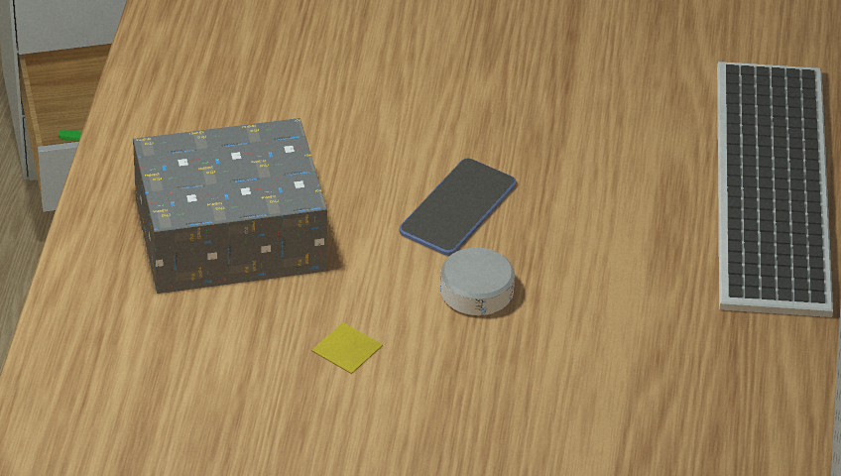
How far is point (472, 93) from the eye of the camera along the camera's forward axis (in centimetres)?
374.2

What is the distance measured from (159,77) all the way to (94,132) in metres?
0.127

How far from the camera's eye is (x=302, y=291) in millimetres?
3479

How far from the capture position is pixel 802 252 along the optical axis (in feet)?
11.567

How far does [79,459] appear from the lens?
3.278 meters

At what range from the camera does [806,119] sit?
12.135 ft

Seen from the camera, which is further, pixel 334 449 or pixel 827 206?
pixel 827 206

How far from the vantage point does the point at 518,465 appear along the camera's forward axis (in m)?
3.290

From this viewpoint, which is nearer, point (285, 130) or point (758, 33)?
point (285, 130)

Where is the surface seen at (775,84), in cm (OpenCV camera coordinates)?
(44.1, -19.0, 374.5)

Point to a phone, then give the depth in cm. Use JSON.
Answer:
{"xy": [457, 206], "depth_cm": 357.9}

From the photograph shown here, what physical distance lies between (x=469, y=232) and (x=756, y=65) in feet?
1.564

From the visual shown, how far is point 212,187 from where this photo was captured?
11.338ft

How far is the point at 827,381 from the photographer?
3397 millimetres

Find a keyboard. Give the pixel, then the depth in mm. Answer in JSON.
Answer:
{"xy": [773, 190], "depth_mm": 3607}

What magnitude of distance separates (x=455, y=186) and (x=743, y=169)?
1.142ft

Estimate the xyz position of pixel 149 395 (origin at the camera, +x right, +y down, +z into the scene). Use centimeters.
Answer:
(-30.2, 17.5, 335.1)

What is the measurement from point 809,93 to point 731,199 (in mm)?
227

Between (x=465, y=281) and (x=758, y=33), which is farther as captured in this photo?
(x=758, y=33)
